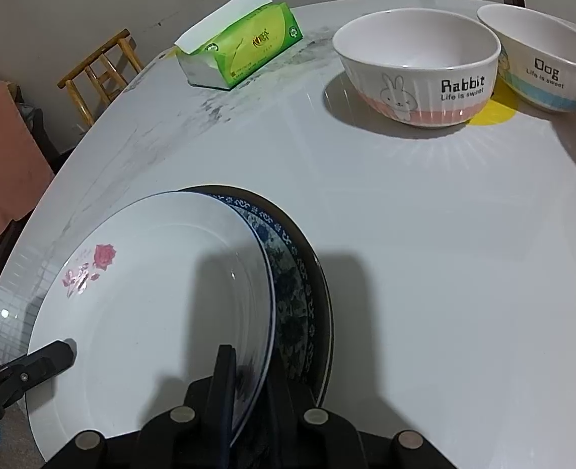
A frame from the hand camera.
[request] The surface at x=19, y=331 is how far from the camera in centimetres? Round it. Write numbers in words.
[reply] Twenty-five centimetres
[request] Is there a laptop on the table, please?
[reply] No, there is no laptop on the table.
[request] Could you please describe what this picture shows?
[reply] A black gripper is at a white plate with a pink floral design, tilted over darker dishes on a pale table, with bowls and a green and white packet further back.
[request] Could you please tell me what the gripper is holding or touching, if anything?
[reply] A white plate
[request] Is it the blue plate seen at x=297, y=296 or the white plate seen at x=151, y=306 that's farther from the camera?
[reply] The white plate
